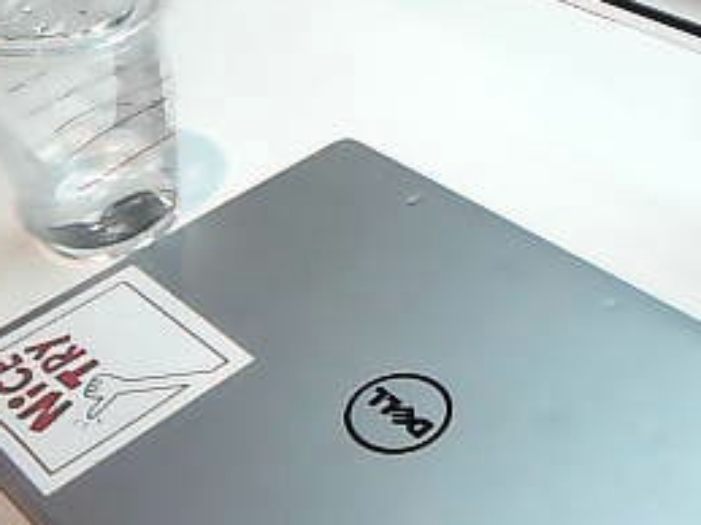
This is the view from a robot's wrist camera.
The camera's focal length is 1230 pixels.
How much farther the spot at (623, 87) is than the spot at (434, 450) from the camera: 0.218 metres.
The distance from the spot at (223, 242) to the spot at (615, 77) is 0.256 metres.
Measured point to point, the spot at (69, 139) and the spot at (507, 255) are 0.199 metres apart.
The distance between the lens and the spot at (69, 139) is 0.553 metres.
The depth of the spot at (223, 242) is 0.563 metres.
Weighing the spot at (507, 255) against the spot at (615, 77) for camera distance, the nearer is the spot at (507, 255).
